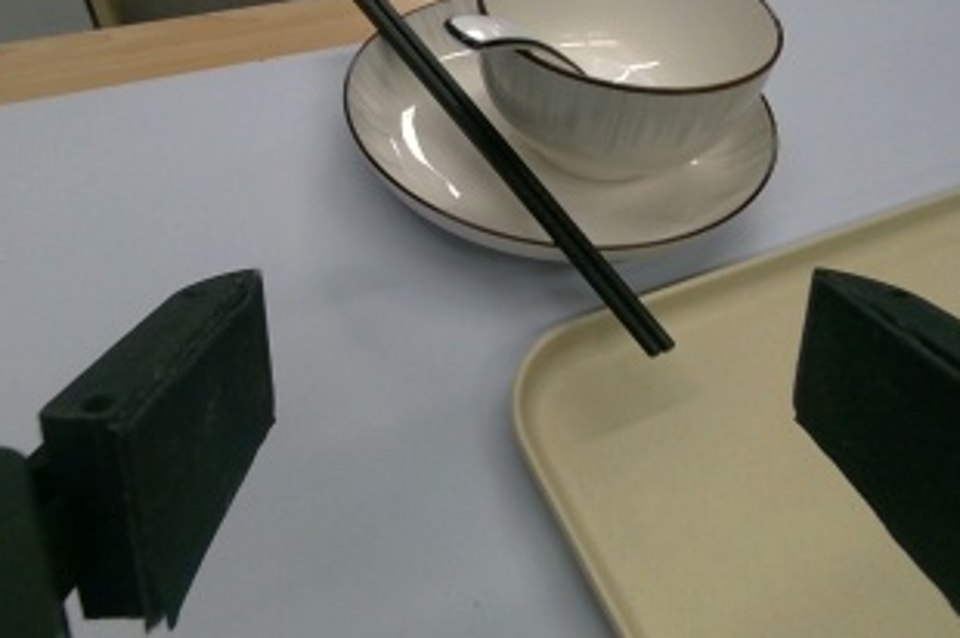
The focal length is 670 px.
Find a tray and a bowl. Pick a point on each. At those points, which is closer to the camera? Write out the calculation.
Tray: pixel (732, 540), depth ~ 19.2 cm
Bowl: pixel (670, 35), depth ~ 29.2 cm
Depths: 19.2 < 29.2
Closer to the camera: tray
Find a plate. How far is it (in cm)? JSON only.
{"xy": [645, 212], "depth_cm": 27.2}
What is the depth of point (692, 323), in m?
0.242
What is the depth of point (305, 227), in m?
0.266
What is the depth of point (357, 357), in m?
0.227
